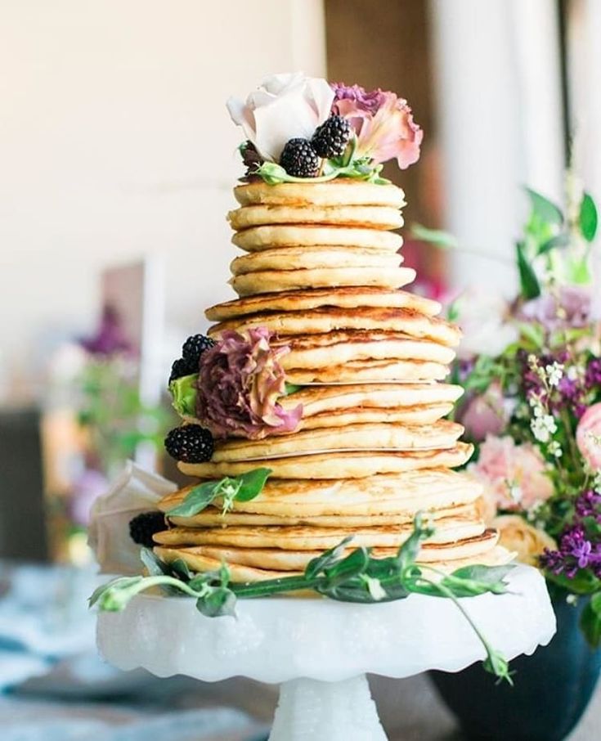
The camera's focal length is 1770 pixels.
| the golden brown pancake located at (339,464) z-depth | 97 centimeters |
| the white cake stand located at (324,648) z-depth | 95 centimeters |
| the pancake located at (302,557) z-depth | 96 centimeters |
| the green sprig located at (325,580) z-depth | 94 centimeters |
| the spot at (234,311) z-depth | 103 centimeters |
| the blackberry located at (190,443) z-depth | 100 centimeters |
